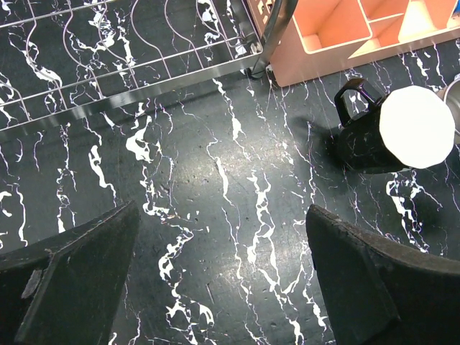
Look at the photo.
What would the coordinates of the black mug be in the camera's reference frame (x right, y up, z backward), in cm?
(15.2, 2.8, -31.0)

